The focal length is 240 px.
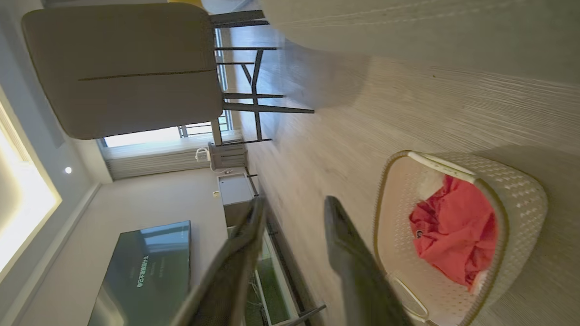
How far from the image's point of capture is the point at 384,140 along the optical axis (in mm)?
687

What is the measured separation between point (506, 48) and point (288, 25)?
290 millimetres

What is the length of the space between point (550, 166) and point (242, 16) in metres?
0.98

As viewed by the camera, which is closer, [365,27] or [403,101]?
[365,27]

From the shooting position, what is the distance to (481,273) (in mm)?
388

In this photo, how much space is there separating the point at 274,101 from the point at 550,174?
62.44 inches

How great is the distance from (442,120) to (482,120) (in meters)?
0.08

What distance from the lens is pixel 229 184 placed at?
2.74 meters

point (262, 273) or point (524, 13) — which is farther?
point (262, 273)

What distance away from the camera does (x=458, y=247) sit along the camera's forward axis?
406 millimetres

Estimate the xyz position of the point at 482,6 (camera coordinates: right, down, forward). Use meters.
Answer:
(0.101, -0.083, 0.122)

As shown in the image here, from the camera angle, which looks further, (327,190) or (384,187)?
(327,190)

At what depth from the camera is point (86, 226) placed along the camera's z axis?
8.580ft

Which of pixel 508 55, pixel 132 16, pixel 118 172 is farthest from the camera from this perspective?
pixel 118 172

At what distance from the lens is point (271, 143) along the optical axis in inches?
82.00

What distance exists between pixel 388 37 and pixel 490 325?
1.888ft

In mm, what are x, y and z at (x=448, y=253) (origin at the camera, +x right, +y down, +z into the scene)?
(290, 165, 431)

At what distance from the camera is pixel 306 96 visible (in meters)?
1.20

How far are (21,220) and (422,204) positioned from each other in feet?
10.90

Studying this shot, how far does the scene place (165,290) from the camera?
1884 millimetres

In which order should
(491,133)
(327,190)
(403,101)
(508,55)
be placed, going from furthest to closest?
(327,190) > (403,101) > (491,133) > (508,55)

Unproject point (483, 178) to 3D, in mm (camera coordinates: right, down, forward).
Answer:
(256, 21, 311)

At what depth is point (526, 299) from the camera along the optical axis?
380 millimetres
